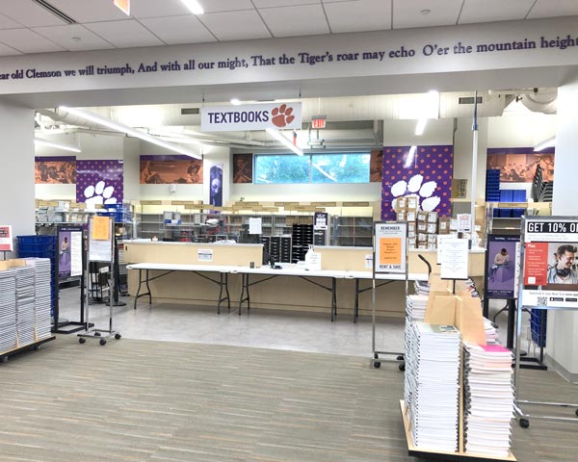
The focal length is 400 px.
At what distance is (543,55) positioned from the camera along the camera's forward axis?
408 centimetres

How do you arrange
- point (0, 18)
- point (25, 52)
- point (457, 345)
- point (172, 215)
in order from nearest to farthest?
point (457, 345), point (0, 18), point (25, 52), point (172, 215)

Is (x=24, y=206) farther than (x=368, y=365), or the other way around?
(x=24, y=206)

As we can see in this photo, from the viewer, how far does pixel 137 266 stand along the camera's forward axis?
6.98 metres

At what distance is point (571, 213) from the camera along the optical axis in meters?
4.12

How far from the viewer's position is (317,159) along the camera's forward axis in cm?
1450

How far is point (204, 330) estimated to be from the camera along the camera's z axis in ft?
18.6

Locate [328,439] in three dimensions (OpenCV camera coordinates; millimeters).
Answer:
(277, 1478, 2848)

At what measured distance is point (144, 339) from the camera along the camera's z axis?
5188 millimetres

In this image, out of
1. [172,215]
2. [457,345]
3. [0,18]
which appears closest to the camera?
[457,345]

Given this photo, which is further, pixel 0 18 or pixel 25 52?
pixel 25 52

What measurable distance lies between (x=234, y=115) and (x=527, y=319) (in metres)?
5.27

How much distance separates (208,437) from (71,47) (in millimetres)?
4897

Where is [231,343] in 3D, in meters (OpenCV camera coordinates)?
(-0.72, 1.42, 5.07)

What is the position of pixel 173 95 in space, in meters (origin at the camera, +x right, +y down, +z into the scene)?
(-1.55, -1.82, 5.39)

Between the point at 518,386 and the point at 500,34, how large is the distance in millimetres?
3489

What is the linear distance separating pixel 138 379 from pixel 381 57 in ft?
13.8

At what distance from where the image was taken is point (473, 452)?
2432 mm

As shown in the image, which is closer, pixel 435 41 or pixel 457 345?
pixel 457 345

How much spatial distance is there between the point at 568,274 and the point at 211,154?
13011 mm

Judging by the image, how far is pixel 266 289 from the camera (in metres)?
7.09

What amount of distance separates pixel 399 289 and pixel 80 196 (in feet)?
42.1

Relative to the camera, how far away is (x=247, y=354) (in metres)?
4.60
